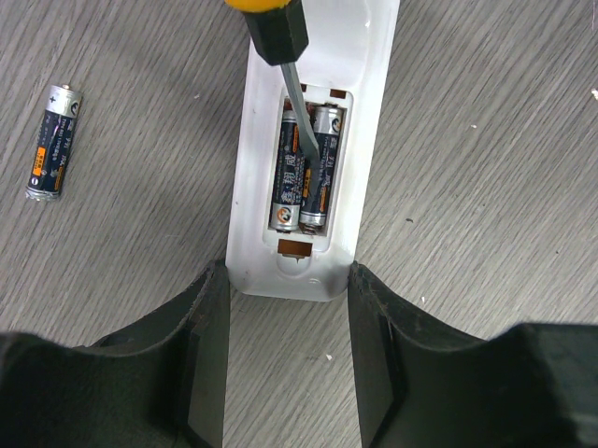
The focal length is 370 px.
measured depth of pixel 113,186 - 142 mm
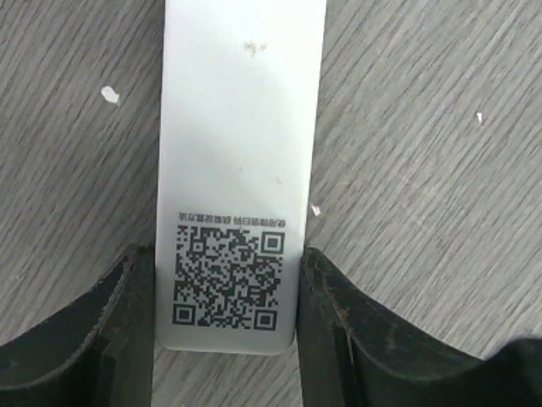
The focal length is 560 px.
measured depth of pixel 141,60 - 140 mm
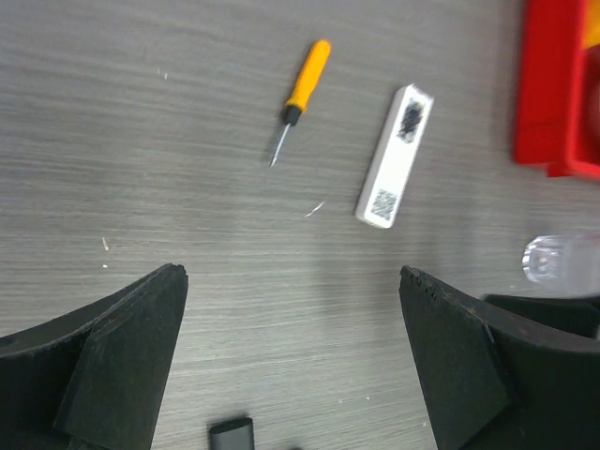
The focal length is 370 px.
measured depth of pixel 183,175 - 306 mm
